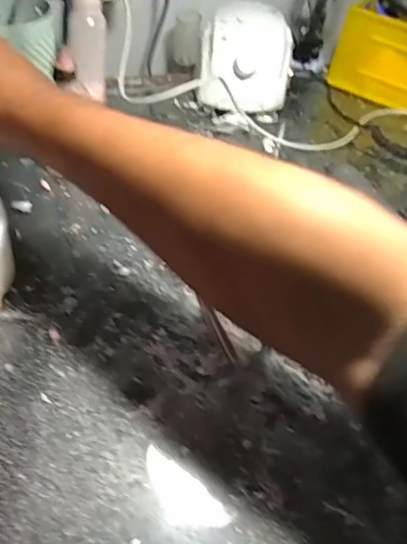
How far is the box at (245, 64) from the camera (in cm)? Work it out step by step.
Opposite edges: (247, 1), (247, 114)
Real size ≈ 13.3 cm
Size in the image = 114 - 1 = 113 px
Focal length ≈ 490 px
Depth = focal length * real size / size in the image = 490 * 13.3 / 113 = 57.7 cm
